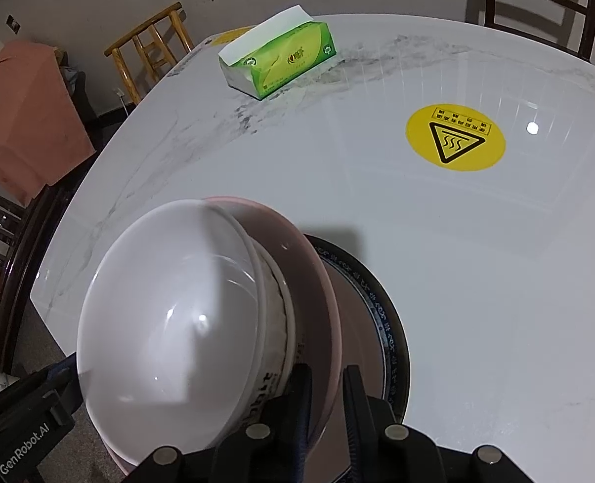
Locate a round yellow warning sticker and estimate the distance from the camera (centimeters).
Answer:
[456, 136], 25.0 centimeters

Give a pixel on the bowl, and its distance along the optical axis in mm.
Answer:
[167, 326], 155 mm

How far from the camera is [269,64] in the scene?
0.33 meters

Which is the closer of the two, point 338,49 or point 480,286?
point 480,286

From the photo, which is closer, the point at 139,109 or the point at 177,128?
the point at 177,128

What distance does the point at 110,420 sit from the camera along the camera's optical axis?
0.347 feet

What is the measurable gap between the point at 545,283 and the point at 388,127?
0.659ft

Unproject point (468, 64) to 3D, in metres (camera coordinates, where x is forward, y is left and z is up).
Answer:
(0.299, -0.207, 0.240)

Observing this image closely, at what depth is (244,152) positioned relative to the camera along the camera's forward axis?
0.33 m

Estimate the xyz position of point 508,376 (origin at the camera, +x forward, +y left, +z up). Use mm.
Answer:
(149, -138, -84)

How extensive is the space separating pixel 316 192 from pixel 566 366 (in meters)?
0.25

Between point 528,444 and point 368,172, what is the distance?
250 millimetres

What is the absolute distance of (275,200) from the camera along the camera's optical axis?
0.906 feet

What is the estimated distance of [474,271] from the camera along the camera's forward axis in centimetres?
19.0

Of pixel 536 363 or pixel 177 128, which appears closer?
pixel 536 363

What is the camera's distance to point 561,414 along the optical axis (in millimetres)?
121

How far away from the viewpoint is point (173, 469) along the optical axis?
0.06 metres

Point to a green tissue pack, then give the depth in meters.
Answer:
(280,62), 0.335 meters

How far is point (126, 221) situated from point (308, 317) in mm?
330

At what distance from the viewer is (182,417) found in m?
0.13
